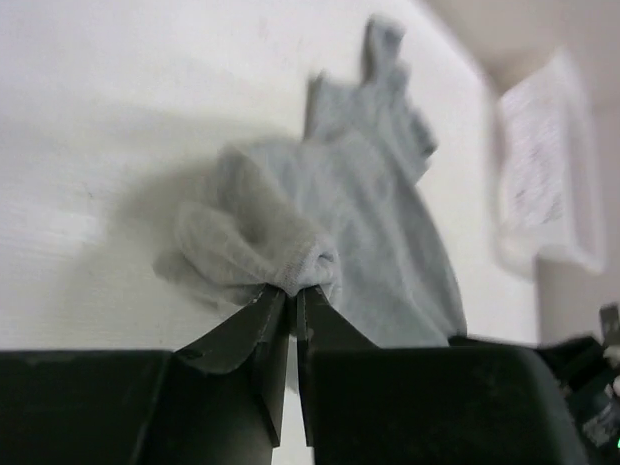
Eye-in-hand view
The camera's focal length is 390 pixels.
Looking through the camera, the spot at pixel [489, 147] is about 69.8 cm away.
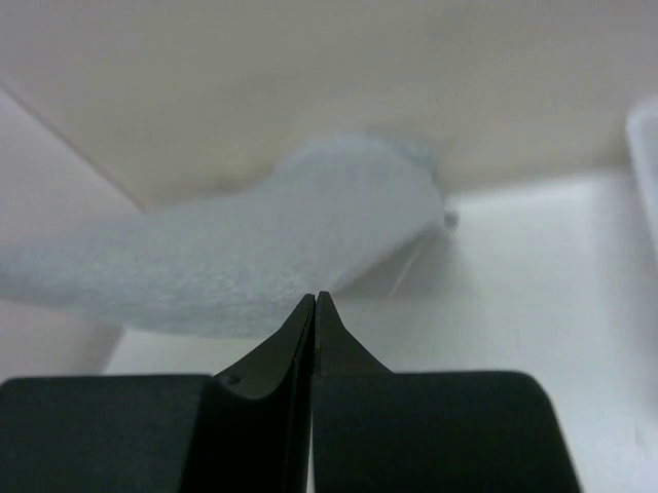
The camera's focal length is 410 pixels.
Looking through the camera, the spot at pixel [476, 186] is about 66.1 cm away.
